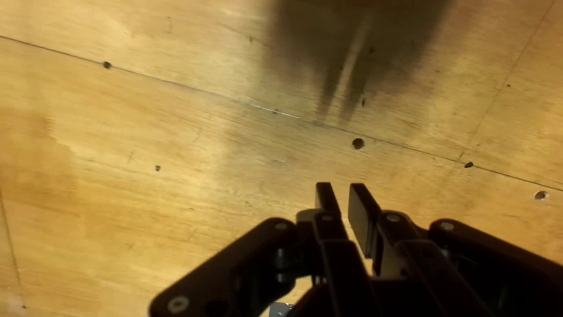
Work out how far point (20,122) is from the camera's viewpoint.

It's roughly 27 cm from the lens.

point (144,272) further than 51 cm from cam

No

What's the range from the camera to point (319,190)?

Approximately 16 cm.

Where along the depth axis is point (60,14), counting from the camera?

I'd estimate 23 cm.

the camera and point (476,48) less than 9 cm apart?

No

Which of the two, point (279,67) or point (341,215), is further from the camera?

Looks like point (341,215).

